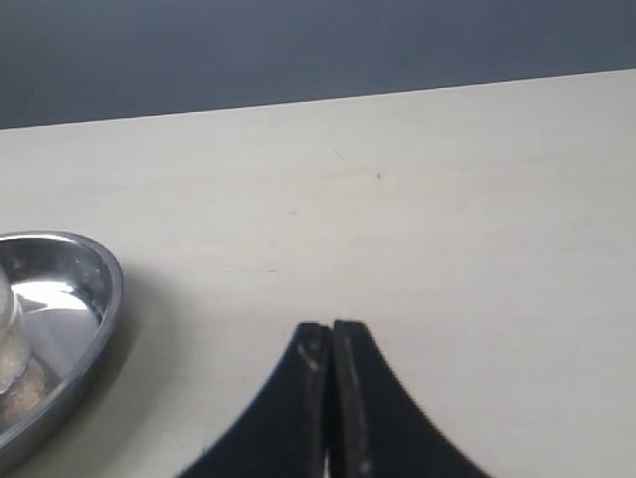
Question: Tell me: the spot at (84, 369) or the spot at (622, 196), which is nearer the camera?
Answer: the spot at (84, 369)

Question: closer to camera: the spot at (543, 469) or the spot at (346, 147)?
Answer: the spot at (543, 469)

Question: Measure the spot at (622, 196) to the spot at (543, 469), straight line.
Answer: 0.210 m

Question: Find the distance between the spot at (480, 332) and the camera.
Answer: 0.335 m

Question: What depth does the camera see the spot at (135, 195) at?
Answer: 0.523 m

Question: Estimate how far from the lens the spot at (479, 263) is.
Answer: 0.377 m

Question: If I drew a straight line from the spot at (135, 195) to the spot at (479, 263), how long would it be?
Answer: 0.295 m

